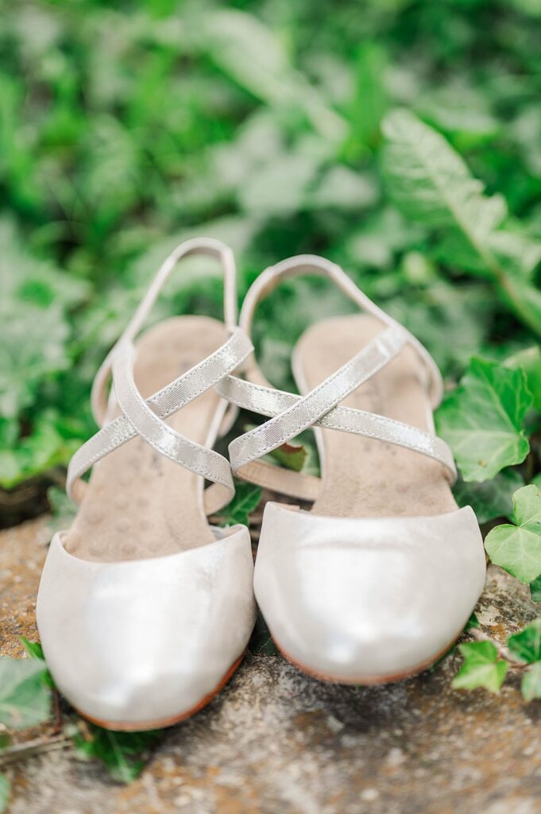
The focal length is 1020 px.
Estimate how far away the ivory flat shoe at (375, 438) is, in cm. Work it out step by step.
Edges: (292, 258), (396, 680)
Real size across the line of sight ≈ 16.8 cm
Size in pixels = √((396 - 292)² + (680 - 258)²) = 435 px
Distance from the camera = focal length × real size / size in pixels = 1020 × 16.8 / 435 = 39.4 cm
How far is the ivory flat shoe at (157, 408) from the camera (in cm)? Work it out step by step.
Edges: (170, 253), (170, 726)
Real size across the line of sight ≈ 18.2 cm
Size in pixels = 726 - 253 = 473 px
Distance from the camera = focal length × real size / size in pixels = 1020 × 18.2 / 473 = 39.2 cm
